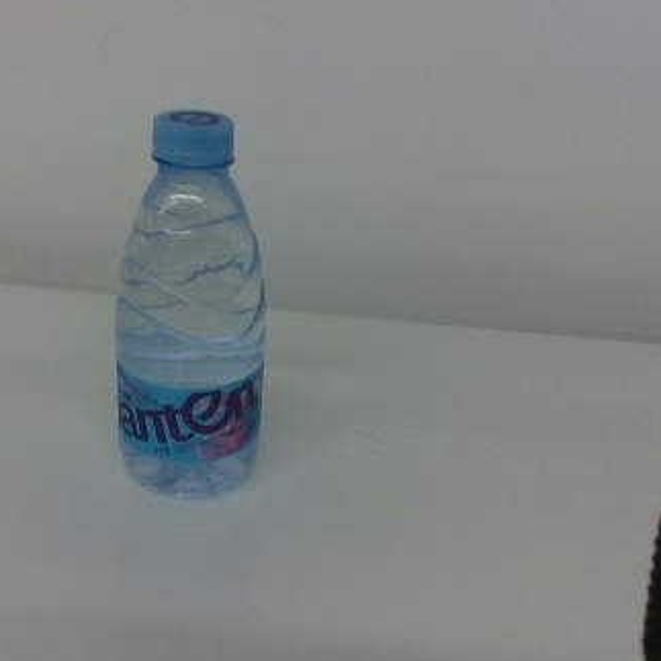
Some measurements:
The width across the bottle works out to 6.0 centimeters.
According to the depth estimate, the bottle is 35.8 centimeters from the camera.
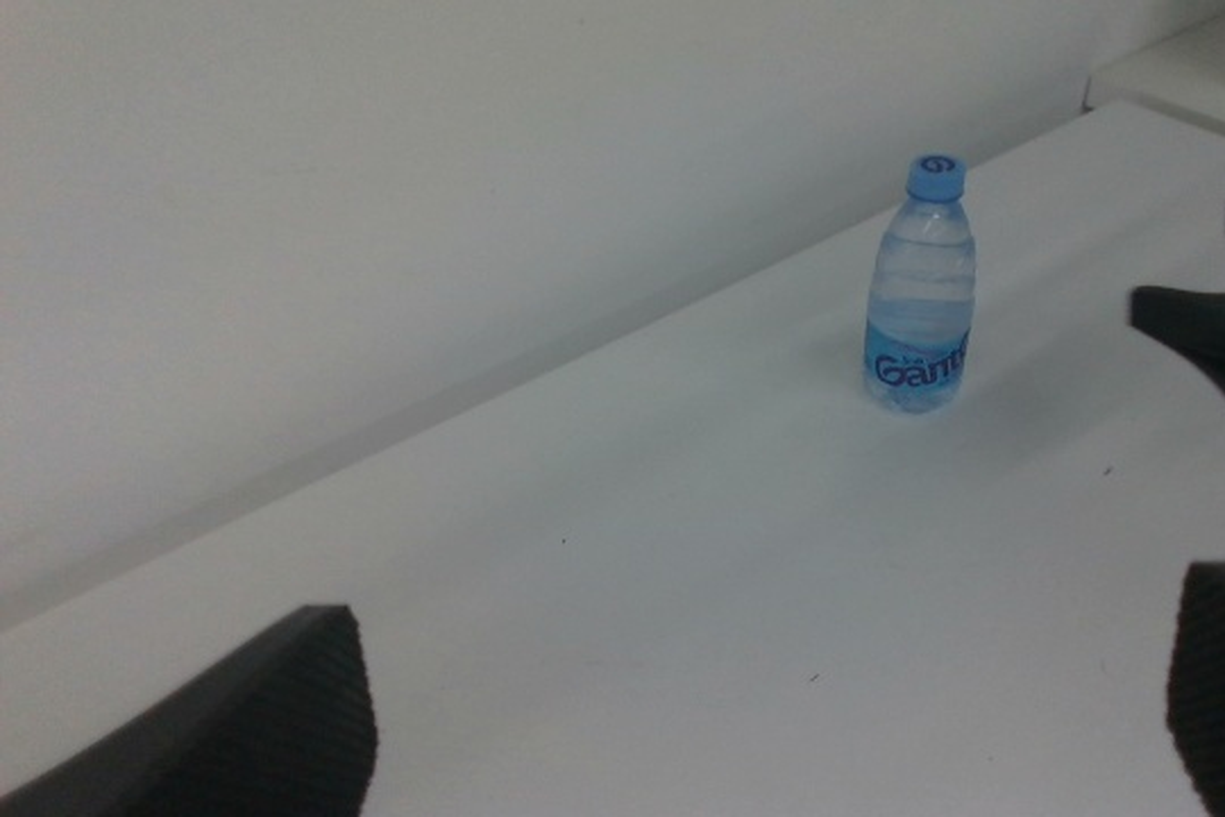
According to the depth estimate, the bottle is 60.0 centimeters from the camera.
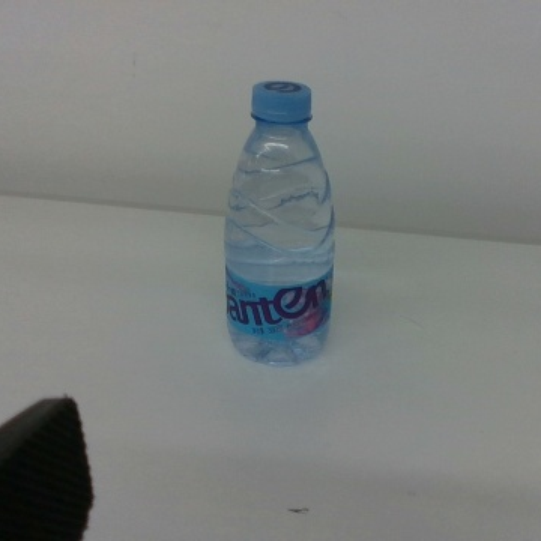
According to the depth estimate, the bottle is 35.7 centimeters from the camera.
